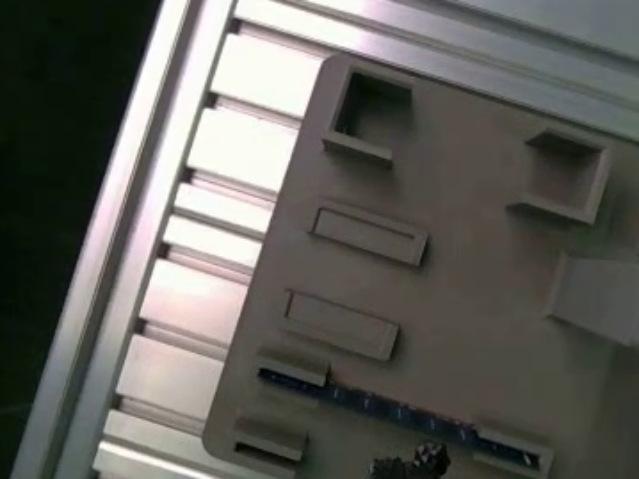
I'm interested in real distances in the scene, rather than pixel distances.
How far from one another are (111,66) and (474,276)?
98.1 centimetres

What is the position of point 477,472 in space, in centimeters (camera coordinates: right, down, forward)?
(7.7, 11.4, 34.3)

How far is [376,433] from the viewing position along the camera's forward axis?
1.138 feet

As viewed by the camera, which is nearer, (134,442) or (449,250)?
(449,250)

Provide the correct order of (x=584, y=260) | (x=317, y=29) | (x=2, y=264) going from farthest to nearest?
(x=2, y=264)
(x=317, y=29)
(x=584, y=260)

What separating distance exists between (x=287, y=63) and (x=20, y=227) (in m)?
0.966

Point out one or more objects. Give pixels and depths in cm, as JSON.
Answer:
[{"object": "grey holder", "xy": [504, 259], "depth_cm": 34.2}, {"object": "ram stick", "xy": [358, 403], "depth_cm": 33.3}]

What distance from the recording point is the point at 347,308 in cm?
34.0

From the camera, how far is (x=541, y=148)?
0.334 m

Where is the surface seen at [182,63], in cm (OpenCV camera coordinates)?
(-6.9, -9.0, 35.9)

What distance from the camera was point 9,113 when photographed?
119.3 cm

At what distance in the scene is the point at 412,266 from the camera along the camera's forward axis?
34.4 centimetres

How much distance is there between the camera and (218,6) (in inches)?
14.07

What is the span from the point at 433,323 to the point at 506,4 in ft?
0.540

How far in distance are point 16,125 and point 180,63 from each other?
944 mm

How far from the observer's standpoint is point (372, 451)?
34.7cm

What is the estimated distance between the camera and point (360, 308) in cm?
34.6

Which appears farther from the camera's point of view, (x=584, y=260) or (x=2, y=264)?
(x=2, y=264)
